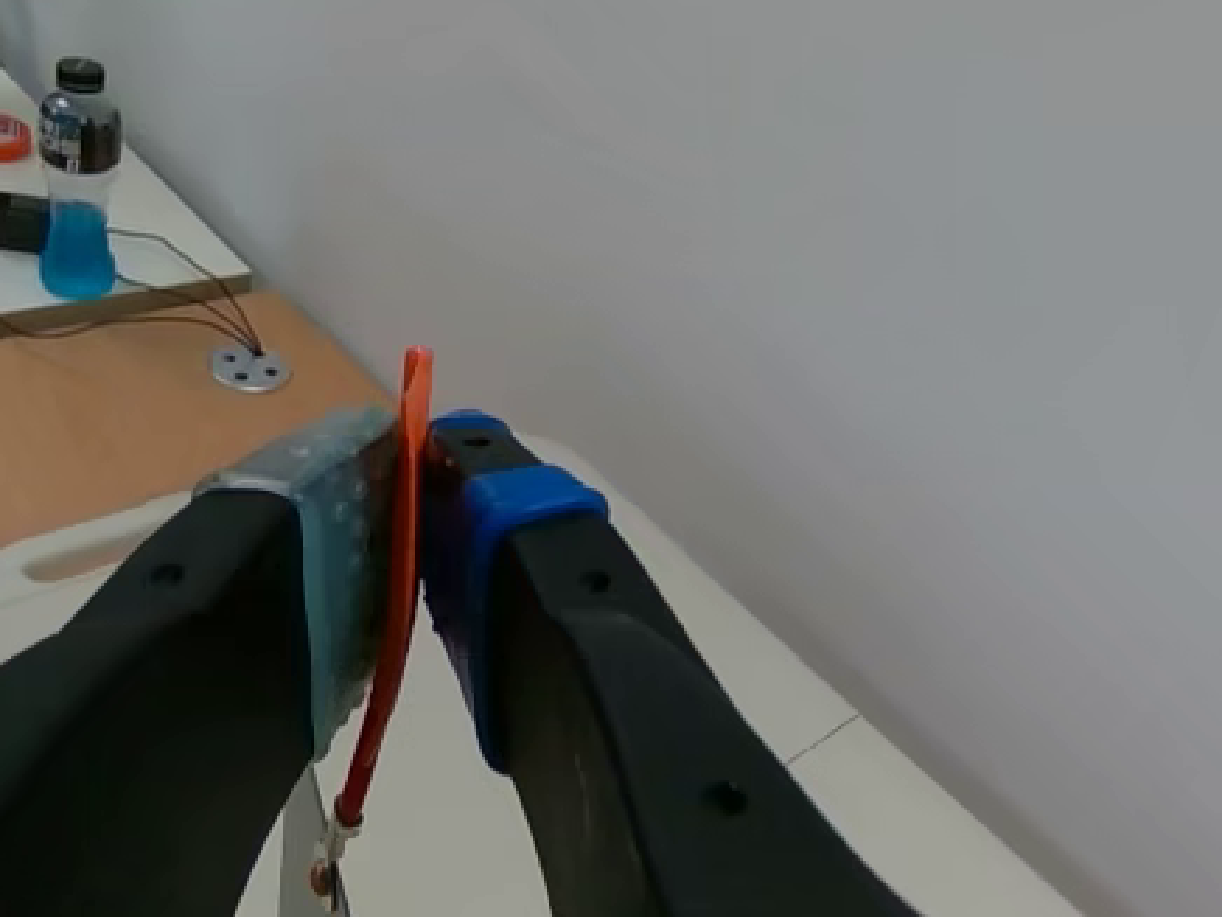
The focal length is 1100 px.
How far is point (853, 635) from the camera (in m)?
0.734
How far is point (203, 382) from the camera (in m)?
1.000
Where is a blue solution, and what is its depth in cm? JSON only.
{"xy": [77, 267], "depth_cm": 103.7}
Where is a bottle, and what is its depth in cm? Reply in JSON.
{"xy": [77, 124], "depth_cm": 94.0}
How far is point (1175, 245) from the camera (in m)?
0.531
